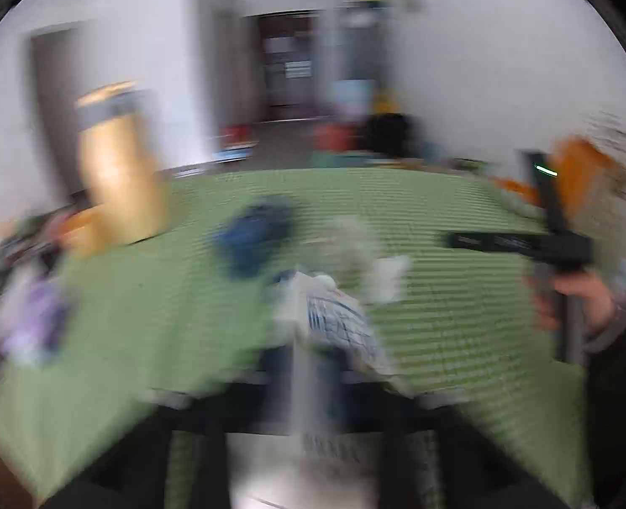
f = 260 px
How far does the spot at 409,239 lie from the point of view of this shot?
=> 40.5 centimeters.
Need depth of the spot at 138,301 from the camera.
=> 31.8 centimeters.
Is the spot at 326,136 less than 580 centimeters from the camera? (yes/no)
=> Yes.
